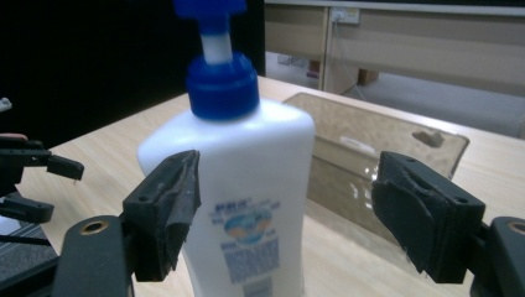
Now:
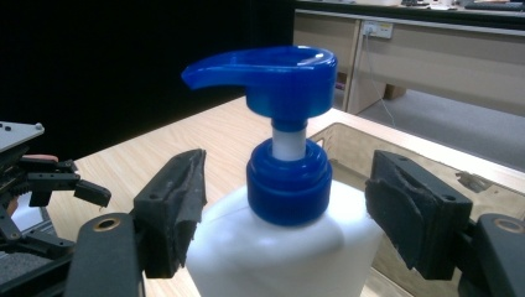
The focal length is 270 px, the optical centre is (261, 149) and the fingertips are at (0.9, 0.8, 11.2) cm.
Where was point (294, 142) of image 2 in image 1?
[220, 46]
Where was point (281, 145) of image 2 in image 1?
[210, 51]
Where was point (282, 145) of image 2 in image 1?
[211, 51]
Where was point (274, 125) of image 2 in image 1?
[202, 30]
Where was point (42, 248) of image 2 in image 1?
[21, 210]
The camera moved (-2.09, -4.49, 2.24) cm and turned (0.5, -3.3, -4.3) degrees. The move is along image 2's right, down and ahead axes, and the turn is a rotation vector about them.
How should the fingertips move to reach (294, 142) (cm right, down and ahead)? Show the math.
Match in image 1: (220, 46)
Lens distortion: small
Without the rotation = (220, 46) rotated by (-0.5, 3.3, 4.3) degrees = (244, 47)
Disparity in y = 47 − 142 = -95 px
Pixels from centre = 47 − 149 = -102 px
Depth = (focal length × move down − pixels from centre × move ahead) ÷ disparity = (270 × (-4.49) − (-102) × 2.24) ÷ (-95) = (-1212.3 − (-228.48)) ÷ (-95) = -983.82 ÷ (-95) = 10.4 cm
Right of the camera = (x − centre x) × depth ÷ focal length = (294 − 261) × 10.4 ÷ 270 = 1.3 cm
Down from the camera = (y − centre y) × depth ÷ focal length = (142 − 149) × 10.4 ÷ 270 = -0.3 cm
From the fingertips = (right, down, depth) − fingertips = (1.3, -0.3, 10.4) − (0.9, 0.8, 11.2) = (0.4, -1.1, -0.8) cm
Between the fingers? maybe
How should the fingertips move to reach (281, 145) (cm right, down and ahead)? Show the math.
Match in image 1: (210, 51)
Lens distortion: small
Without the rotation = (210, 51) rotated by (-0.5, 3.3, 4.3) degrees = (233, 52)
Disparity in y = 52 − 145 = -93 px
Pixels from centre = 52 − 149 = -97 px
Depth = (focal length × move down − pixels from centre × move ahead) ÷ disparity = (270 × (-4.49) − (-97) × 2.24) ÷ (-93) = (-1212.3 − (-217.28)) ÷ (-93) = -995.02 ÷ (-93) = 10.7 cm
Right of the camera = (x − centre x) × depth ÷ focal length = (281 − 261) × 10.7 ÷ 270 = 0.8 cm
Down from the camera = (y − centre y) × depth ÷ focal length = (145 − 149) × 10.7 ÷ 270 = -0.2 cm
From the fingertips = (right, down, depth) − fingertips = (0.8, -0.2, 10.7) − (0.9, 0.8, 11.2) = (-0.1, -1.0, -0.5) cm
Between the fingers? maybe
